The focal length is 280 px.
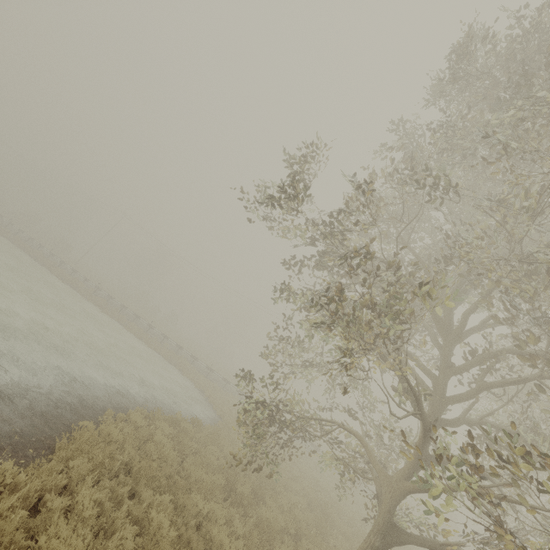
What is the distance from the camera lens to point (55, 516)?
413cm

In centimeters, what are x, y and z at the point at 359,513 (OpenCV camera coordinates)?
(464, 1308, 1509)

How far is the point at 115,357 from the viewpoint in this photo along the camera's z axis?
16219 mm

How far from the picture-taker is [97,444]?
21.7 ft

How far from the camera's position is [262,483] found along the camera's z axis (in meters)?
11.0

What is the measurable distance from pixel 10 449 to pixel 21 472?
117cm

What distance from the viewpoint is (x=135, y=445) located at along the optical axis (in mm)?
7516

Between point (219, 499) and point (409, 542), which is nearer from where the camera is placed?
point (409, 542)

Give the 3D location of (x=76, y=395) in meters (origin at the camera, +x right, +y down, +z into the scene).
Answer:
(-6.52, 3.98, 9.05)

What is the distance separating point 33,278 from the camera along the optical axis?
72.8 ft

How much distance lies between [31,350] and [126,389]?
396 centimetres

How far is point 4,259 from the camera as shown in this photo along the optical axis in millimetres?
21750

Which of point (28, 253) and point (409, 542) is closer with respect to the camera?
point (409, 542)

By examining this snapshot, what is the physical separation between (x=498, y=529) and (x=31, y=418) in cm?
950

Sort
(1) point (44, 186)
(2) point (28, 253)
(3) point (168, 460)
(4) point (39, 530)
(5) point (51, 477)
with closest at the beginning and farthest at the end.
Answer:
(4) point (39, 530), (5) point (51, 477), (3) point (168, 460), (2) point (28, 253), (1) point (44, 186)

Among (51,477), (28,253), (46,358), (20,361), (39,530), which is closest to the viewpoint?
(39,530)

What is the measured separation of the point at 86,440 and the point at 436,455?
24.7 feet

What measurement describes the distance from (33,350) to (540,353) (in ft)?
52.8

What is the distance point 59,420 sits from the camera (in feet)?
23.9

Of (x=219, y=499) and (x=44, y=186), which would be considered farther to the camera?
(x=44, y=186)

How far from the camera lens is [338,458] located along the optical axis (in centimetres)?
872

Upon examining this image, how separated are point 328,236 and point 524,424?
8024mm

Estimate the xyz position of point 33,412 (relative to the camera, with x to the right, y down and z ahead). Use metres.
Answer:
(-6.09, 3.48, 6.95)
